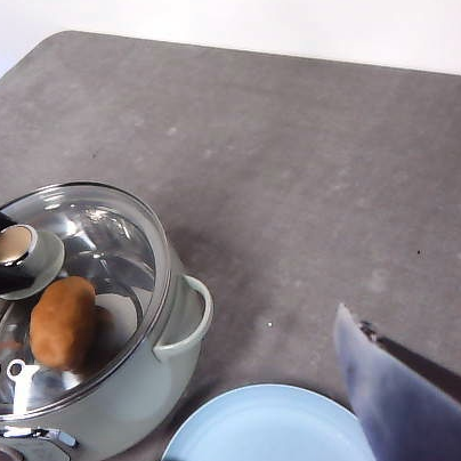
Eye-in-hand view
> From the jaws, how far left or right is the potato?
8.8 cm left
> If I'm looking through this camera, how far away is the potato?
46.5 cm
